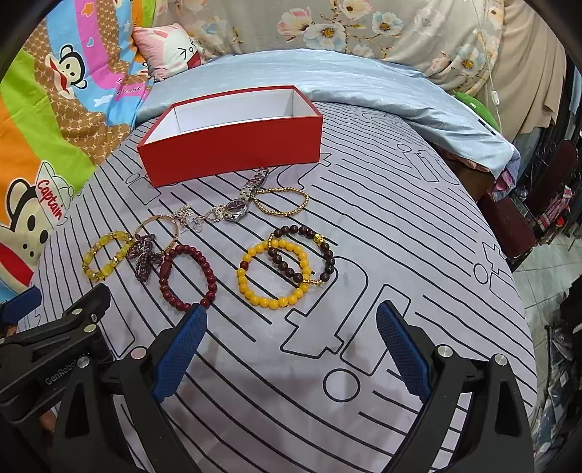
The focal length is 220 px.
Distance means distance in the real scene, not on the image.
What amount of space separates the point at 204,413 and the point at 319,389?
0.083 m

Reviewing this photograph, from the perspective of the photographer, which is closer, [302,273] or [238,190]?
[302,273]

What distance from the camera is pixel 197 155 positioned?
0.790 feet

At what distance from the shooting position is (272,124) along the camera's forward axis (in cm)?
23.2

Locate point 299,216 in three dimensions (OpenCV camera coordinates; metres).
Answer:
(0.007, -0.029, 0.226)

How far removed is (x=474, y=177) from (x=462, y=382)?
2.361ft

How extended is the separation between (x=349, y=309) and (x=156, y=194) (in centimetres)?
26.4

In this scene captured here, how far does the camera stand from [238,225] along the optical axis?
22.0 cm

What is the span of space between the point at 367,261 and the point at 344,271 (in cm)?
2.5

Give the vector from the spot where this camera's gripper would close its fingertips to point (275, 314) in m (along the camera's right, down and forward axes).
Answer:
(-0.013, 0.016, 0.035)

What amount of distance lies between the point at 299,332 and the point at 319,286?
4.1 centimetres

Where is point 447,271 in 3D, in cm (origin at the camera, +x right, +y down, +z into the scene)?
(15.4, 2.6, 18.4)

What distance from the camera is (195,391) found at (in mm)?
124

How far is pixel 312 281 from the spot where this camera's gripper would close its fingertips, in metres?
0.049

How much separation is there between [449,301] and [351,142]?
0.884 feet

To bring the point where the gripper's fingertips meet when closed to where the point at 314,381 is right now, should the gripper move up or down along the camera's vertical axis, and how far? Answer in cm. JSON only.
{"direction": "down", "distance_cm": 5.7}

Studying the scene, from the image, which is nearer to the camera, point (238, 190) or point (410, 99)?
point (238, 190)

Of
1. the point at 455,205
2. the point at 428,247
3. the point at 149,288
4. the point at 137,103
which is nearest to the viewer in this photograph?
the point at 149,288

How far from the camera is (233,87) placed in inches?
17.42

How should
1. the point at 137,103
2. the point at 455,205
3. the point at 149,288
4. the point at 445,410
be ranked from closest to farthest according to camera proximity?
the point at 445,410 < the point at 149,288 < the point at 455,205 < the point at 137,103

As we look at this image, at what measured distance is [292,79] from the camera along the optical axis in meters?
0.491

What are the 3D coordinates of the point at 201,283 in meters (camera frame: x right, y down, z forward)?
(-0.077, 0.033, 0.180)

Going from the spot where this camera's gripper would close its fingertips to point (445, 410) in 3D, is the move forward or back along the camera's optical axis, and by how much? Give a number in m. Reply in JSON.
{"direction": "back", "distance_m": 0.090}

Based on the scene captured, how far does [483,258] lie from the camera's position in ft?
0.629

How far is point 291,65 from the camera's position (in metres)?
0.671

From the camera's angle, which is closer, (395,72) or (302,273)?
(302,273)

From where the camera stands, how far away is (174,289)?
0.175m
